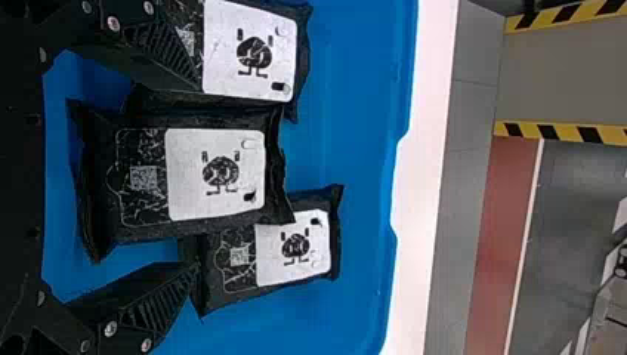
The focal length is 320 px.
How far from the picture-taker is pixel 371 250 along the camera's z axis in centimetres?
27.6

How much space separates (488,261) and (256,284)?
2.69m

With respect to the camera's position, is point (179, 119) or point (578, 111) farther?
point (578, 111)

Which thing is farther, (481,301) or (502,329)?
(502,329)

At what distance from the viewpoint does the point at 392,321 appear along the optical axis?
1.420 ft

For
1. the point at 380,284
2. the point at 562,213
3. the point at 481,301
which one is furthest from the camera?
the point at 562,213

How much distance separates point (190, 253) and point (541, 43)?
2276 mm

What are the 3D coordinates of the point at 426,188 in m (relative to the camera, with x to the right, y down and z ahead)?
(0.149, 0.016, 0.424)

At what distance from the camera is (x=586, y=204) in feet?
12.90

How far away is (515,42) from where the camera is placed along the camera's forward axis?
76.16 inches

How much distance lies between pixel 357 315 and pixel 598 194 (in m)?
5.38

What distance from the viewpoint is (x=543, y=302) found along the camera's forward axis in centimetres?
350.1

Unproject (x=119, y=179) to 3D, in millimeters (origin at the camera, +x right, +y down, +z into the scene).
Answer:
(-109, 2, 179)

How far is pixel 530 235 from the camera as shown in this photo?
289.8cm

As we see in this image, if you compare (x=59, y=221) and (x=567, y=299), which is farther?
(x=567, y=299)

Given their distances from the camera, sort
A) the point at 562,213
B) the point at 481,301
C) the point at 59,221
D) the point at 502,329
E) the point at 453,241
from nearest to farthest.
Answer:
the point at 59,221 → the point at 453,241 → the point at 481,301 → the point at 502,329 → the point at 562,213

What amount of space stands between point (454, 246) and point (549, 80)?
1.13m

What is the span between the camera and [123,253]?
218 mm

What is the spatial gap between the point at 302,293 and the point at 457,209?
1.94 metres

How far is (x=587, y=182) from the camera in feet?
12.41

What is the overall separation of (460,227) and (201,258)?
214.7 centimetres

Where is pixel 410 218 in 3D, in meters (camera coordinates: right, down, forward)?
(0.124, 0.054, 0.413)

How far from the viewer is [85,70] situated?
18.9cm
